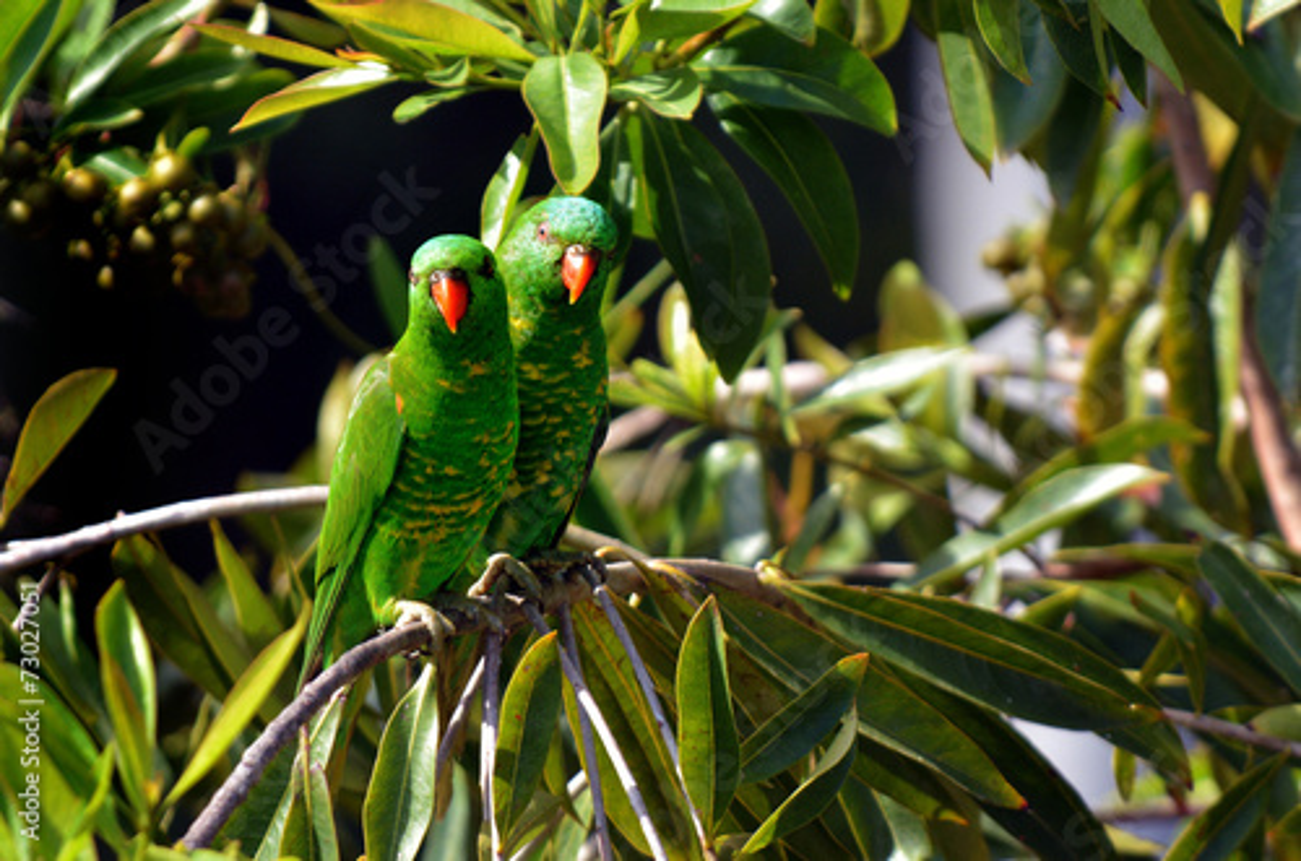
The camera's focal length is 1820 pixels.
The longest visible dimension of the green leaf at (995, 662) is 16.0 cm.
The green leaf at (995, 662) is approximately 3.3 cm in width.
